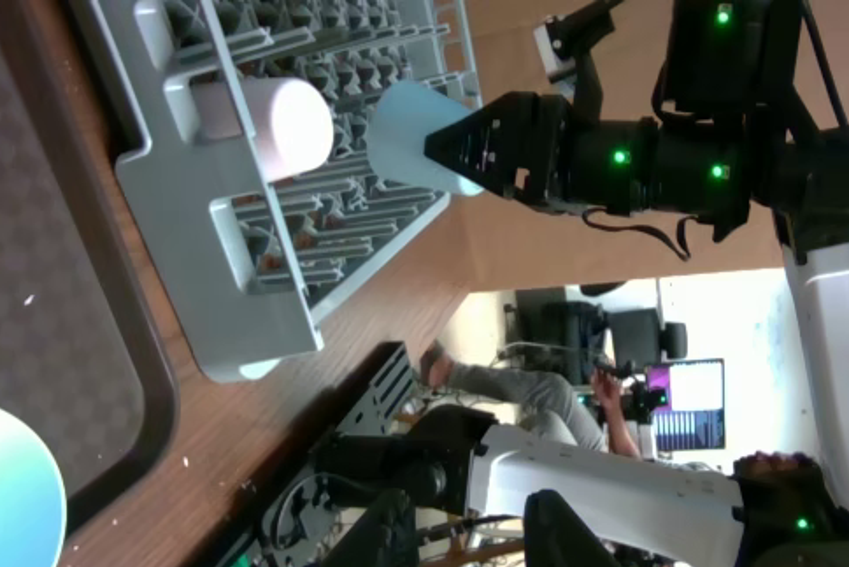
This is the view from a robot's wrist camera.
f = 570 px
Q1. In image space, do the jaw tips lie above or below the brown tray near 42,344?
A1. below

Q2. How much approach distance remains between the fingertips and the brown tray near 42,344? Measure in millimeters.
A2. 192 mm

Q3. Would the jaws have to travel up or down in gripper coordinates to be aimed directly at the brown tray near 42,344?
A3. down

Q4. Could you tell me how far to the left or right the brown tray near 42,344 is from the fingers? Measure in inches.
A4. 8.9 in to the left

